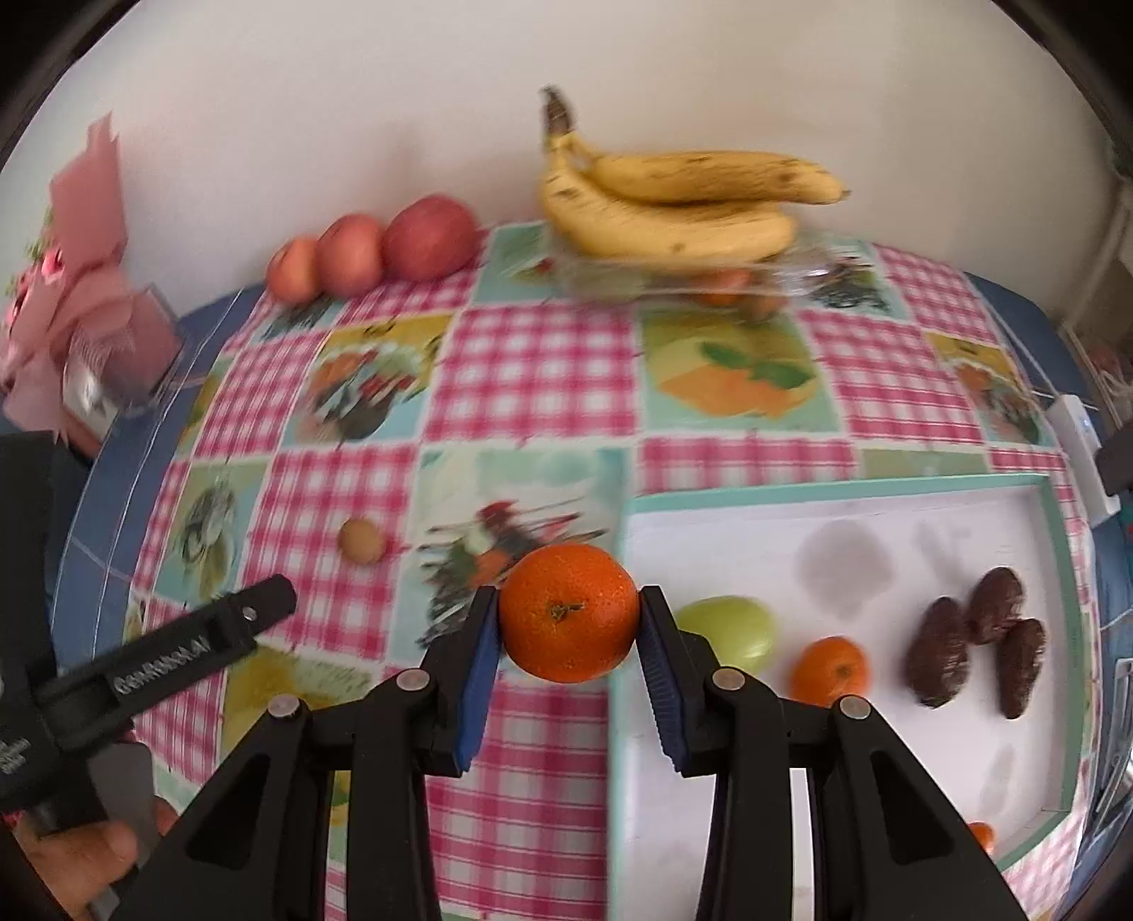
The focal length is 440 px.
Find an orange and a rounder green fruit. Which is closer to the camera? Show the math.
Orange: at (568, 602), depth ≈ 10.3 cm
Rounder green fruit: at (737, 628), depth ≈ 14.3 cm
Compare the depths: 10.3 < 14.3
Closer to the camera: orange
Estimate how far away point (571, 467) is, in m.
0.22
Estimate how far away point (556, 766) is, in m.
0.16
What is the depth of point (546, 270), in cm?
30.9
